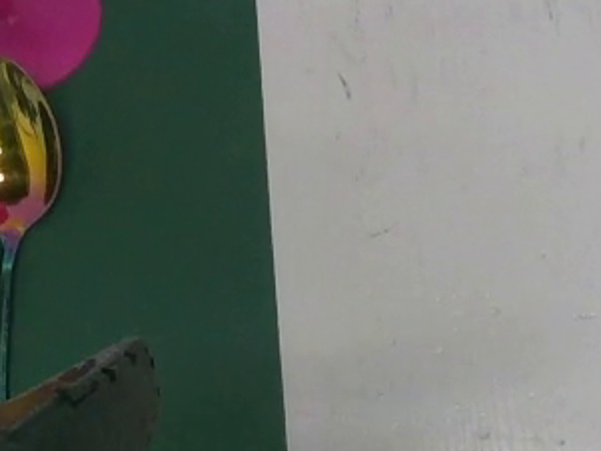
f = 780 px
What is the depth value of the point at (574, 264), in mm?
=> 310 mm
Roughly how far is the point at (158, 250) from the point at (574, 264) in the actual scene, in mm?
=> 170 mm
Estimate how far from the lens the point at (322, 20) is. Answer in mm.
=> 352 mm
How much distance separates the camera from the point at (94, 68), in mm?
=> 349 mm
Judging from the image, how far is the point at (94, 68) from the point at (322, 20), in mm?
=> 101 mm
How far away from the viewer does the point at (158, 250) sit, in mm?
=> 322 mm
What's the length of the vector from the point at (82, 200) to the point at (288, 106), in mm?
=> 93 mm
